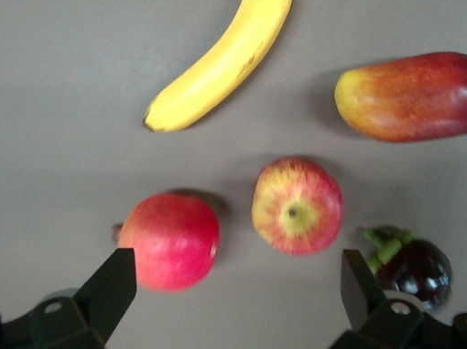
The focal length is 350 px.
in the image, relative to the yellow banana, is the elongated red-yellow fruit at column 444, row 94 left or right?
Right.
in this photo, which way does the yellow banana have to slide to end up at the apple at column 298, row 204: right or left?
Right.
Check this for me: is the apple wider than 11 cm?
No.
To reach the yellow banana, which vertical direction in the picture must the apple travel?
Up.
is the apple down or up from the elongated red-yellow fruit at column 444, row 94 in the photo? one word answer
Down.
